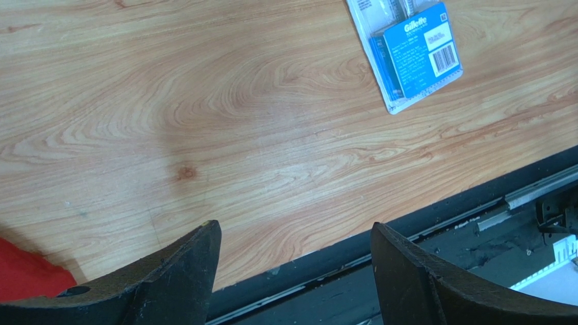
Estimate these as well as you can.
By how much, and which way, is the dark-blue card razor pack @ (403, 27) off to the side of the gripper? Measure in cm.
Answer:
10.0 centimetres right
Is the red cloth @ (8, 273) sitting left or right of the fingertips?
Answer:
Left
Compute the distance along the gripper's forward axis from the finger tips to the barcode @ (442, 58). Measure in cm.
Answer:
23.9 centimetres
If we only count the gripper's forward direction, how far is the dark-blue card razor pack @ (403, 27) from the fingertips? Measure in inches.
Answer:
9.5 inches
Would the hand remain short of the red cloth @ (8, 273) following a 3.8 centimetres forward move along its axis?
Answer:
No
